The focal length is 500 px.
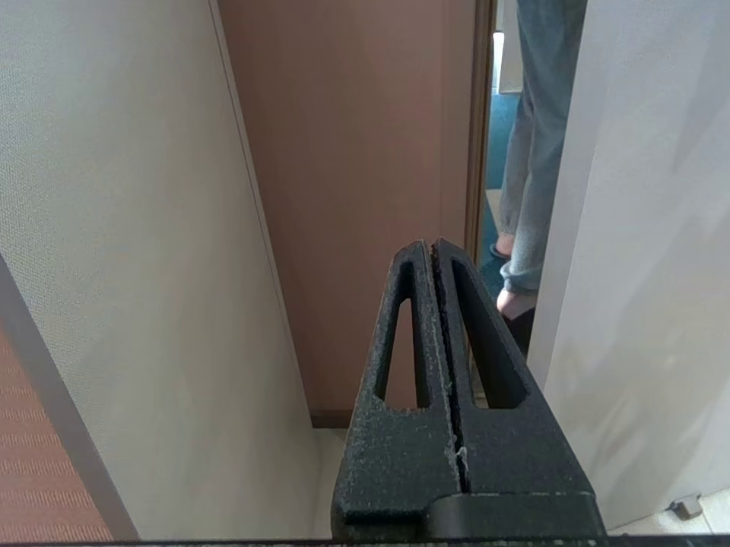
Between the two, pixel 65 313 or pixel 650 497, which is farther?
pixel 650 497

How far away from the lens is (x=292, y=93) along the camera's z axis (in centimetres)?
69.4

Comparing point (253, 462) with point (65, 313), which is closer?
point (65, 313)

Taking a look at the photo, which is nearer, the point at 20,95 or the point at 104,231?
the point at 20,95

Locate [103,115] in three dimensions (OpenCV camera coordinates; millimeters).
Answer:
(-182, -110, 351)

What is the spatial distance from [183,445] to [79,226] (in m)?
0.206

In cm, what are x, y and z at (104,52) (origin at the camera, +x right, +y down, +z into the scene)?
(-18.5, -15.8, 36.0)

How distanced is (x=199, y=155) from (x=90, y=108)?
18.1 cm

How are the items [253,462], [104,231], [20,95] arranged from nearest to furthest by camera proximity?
[20,95]
[104,231]
[253,462]

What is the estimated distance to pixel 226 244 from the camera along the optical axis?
57.3 cm

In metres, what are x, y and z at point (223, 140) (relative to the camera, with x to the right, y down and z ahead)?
(-0.167, -0.157, 0.595)

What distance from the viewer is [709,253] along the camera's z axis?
0.531 m

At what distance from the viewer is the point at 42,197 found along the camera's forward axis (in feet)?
0.934

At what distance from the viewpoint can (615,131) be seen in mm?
436

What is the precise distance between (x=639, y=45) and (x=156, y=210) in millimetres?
424

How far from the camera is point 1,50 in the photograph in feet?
0.870

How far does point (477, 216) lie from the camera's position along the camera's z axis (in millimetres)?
762

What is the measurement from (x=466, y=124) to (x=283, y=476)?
0.564m

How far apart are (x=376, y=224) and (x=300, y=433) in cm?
36.5

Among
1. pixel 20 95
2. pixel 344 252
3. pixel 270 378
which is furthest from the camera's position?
pixel 344 252

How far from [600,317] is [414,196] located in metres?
0.343

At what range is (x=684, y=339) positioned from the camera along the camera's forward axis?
1.956 ft

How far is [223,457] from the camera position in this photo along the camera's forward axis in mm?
496
